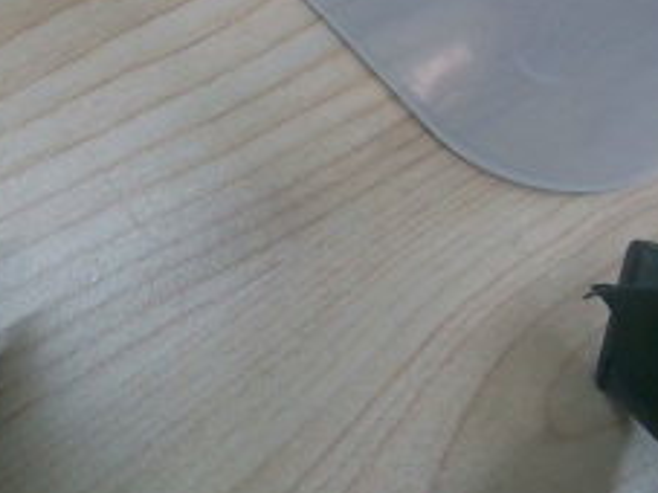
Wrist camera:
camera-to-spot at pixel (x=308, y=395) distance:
9.7 cm
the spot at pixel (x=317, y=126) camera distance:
11.7 cm
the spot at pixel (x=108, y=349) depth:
9.6 cm
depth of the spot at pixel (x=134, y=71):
11.7 cm
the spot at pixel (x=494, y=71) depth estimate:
12.7 cm
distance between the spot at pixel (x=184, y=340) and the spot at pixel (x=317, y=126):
4.6 cm
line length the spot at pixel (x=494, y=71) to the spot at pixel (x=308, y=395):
7.2 cm
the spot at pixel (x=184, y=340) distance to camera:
9.8 cm
